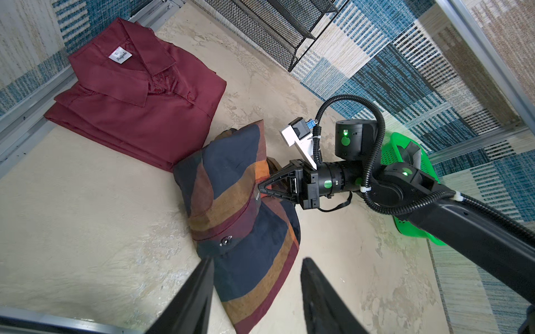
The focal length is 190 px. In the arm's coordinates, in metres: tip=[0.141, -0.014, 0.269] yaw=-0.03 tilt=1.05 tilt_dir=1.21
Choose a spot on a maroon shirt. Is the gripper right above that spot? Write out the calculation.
Maroon shirt: pixel (138, 98)
Going straight down, the gripper lands at: (172, 271)
Gap right in the image ~ -0.113 m
Gap up in the image ~ 0.258 m
Image right, in the arm's axes = (cos(yaw), sin(yaw)) = (cos(-0.03), sin(-0.03)) = (1.000, -0.030)
Image up, in the arm's axes = (-sin(yaw), cos(yaw)) = (0.030, 1.000)
Move = gap right * image right + gap up * image up = -0.113 * (1.000, -0.030) + 0.258 * (0.030, 1.000) = (-0.105, 0.261) m
Target = tip + move = (0.141, -0.014) + (-0.105, 0.261) = (0.036, 0.247) m
Length of the move = sqrt((-0.105)**2 + 0.261**2) = 0.281 m
Lined up (within 0.02 m)? 0.281 >= 0.02, so no
